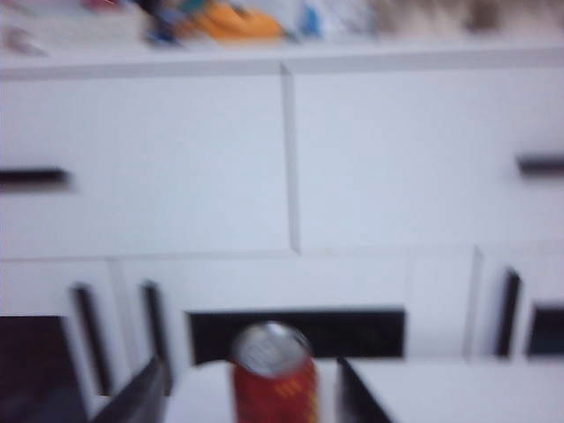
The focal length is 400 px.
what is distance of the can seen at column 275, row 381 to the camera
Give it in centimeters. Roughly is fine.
27
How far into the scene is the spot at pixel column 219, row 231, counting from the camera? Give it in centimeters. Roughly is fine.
43
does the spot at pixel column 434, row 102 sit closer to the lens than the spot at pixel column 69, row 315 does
Yes.
